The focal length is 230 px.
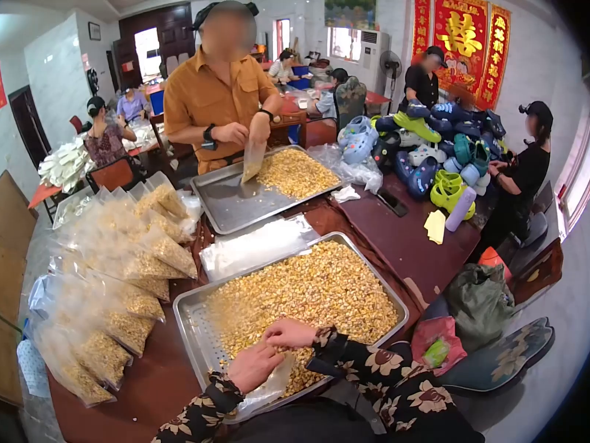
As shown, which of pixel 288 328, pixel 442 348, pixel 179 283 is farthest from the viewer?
pixel 442 348

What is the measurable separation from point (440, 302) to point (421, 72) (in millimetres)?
2047

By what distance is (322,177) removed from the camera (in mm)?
978

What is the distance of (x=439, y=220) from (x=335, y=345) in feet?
2.776

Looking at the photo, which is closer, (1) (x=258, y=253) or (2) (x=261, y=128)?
(1) (x=258, y=253)

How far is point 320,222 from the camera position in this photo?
859 millimetres

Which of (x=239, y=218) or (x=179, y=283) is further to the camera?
(x=239, y=218)

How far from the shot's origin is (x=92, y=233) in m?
0.522

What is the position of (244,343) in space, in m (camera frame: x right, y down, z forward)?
(-0.123, 0.322, 0.524)

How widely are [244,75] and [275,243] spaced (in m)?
0.725

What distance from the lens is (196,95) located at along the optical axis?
2.436 feet

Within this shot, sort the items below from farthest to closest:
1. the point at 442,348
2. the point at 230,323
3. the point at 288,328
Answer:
the point at 442,348 → the point at 230,323 → the point at 288,328

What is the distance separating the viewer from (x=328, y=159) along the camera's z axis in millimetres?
1168

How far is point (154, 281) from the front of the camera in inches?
22.71

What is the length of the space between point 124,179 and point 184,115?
1.241m

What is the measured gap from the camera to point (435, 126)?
3.271 feet

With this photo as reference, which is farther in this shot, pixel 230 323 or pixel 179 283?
pixel 179 283

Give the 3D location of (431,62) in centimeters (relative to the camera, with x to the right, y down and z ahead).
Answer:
(136.5, -146.9, 148.1)

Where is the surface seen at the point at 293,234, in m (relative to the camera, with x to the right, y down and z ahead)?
(-0.004, 0.045, 0.791)

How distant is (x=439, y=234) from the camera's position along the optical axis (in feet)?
2.809

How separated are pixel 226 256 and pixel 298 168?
0.551m

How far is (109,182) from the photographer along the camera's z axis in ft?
5.090

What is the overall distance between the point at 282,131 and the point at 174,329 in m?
1.334
